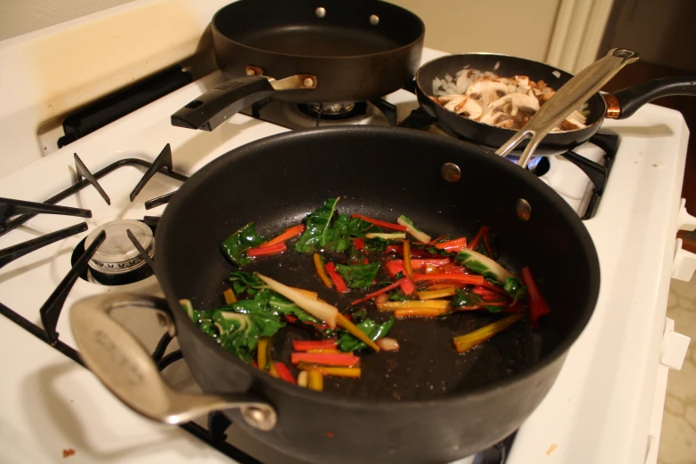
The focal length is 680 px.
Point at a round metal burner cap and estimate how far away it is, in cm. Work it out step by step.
Pixel: (120, 246)
Opposite edges: (89, 263), (151, 231)
Span in the image = sqrt((151 - 89)^2 + (263 - 231)^2) = 70 px
Physical span ≈ 5.1 cm
Depth = focal length * physical span / span in the image = 680 * 5.1 / 70 = 49.5 cm
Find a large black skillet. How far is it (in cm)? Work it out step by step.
Pixel: (426, 361)
Opposite edges: (84, 352), (590, 241)
Span in the image = sqrt((590 - 84)^2 + (352 - 241)^2) = 518 px
Physical span ≈ 35.8 cm
Depth = focal length * physical span / span in the image = 680 * 35.8 / 518 = 47.0 cm
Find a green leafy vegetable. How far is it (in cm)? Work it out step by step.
Pixel: (239, 324)
Opposite edges: (196, 324), (284, 323)
Span in the image = sqrt((284 - 196)^2 + (324 - 323)^2) = 88 px
Physical span ≈ 6.0 cm
Depth = focal length * physical span / span in the image = 680 * 6.0 / 88 = 46.4 cm
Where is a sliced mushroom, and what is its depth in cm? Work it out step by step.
Pixel: (516, 103)
Opposite edges: (491, 103), (538, 103)
Span in the image = 538 - 491 = 47 px
Physical span ≈ 4.4 cm
Depth = focal length * physical span / span in the image = 680 * 4.4 / 47 = 63.7 cm
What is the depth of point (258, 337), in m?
0.46
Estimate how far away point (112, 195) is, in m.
0.58
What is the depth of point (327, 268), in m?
0.54
